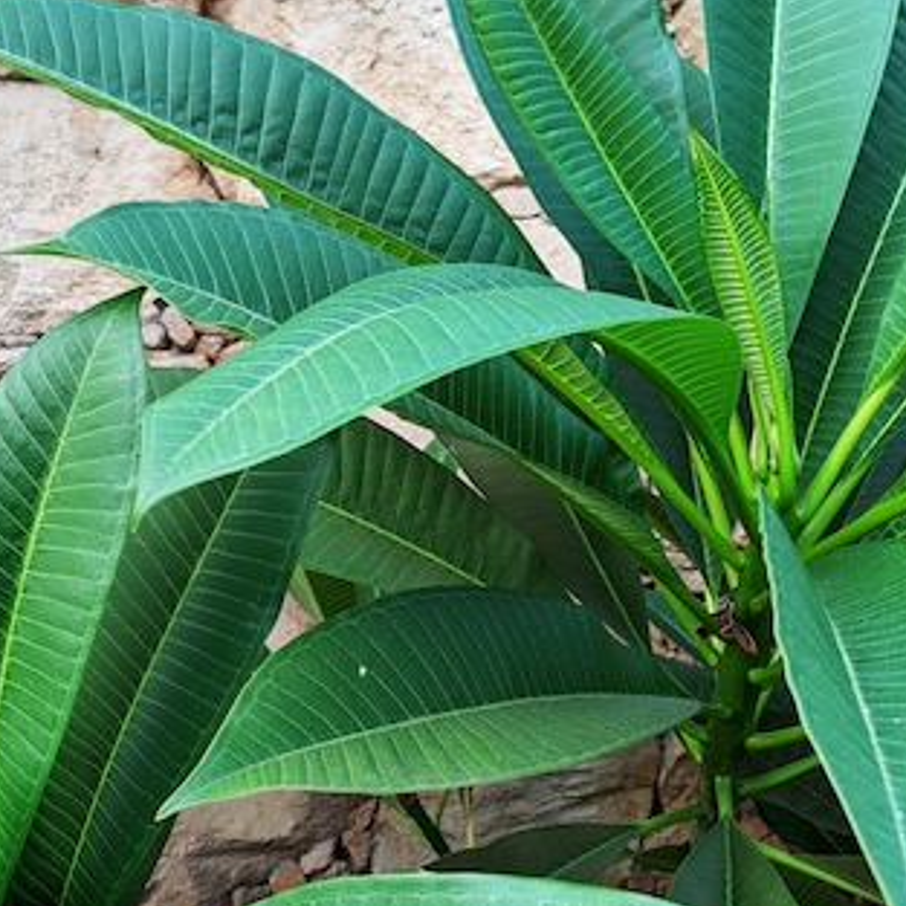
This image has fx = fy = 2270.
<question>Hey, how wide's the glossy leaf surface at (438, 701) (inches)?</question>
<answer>My estimate is 3.3 in.</answer>
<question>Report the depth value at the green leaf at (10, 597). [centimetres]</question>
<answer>97.7 cm from the camera.</answer>
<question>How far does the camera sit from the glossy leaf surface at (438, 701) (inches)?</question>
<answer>39.6 in from the camera.</answer>
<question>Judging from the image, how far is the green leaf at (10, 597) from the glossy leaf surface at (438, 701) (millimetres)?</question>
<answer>Close to 195 mm.</answer>
